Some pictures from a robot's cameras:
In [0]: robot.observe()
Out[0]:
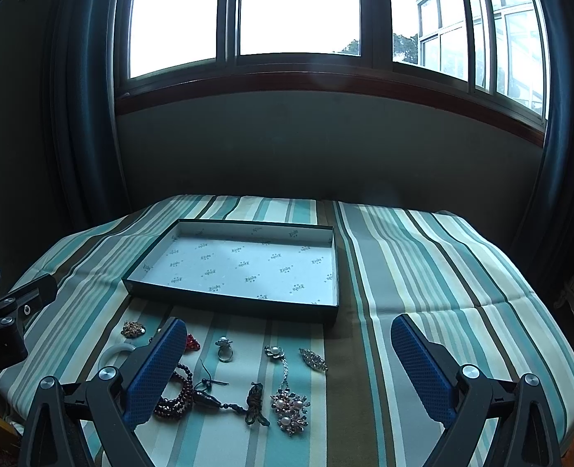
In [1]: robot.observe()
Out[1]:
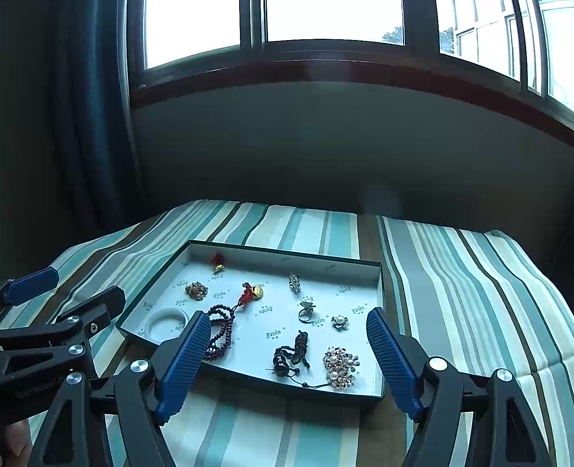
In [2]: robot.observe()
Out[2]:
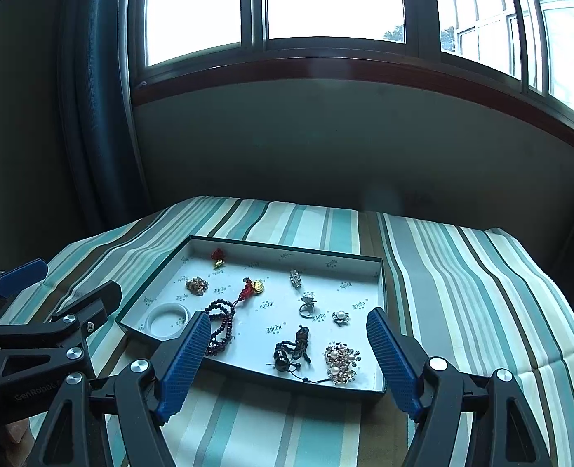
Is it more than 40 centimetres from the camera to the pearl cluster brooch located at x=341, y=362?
No

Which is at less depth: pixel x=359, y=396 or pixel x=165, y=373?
Pixel x=165, y=373

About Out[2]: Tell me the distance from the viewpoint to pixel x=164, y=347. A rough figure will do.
8 centimetres

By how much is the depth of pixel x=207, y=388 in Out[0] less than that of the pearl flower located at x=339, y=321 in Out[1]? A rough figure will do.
7 centimetres

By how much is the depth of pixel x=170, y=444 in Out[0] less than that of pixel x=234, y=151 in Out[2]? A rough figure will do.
66 centimetres

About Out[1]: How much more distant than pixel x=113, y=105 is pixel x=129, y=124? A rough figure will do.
10 centimetres

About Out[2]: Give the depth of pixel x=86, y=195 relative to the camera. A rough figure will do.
69 centimetres

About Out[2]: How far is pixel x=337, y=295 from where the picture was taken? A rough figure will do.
34 centimetres

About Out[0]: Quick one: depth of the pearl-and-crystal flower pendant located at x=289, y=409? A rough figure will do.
20 centimetres

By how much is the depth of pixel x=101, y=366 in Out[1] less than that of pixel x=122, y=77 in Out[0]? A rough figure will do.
59 centimetres

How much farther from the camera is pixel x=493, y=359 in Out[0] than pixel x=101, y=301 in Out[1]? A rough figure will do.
12 centimetres

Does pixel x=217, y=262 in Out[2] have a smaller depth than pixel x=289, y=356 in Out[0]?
No

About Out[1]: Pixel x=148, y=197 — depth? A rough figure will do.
99 centimetres

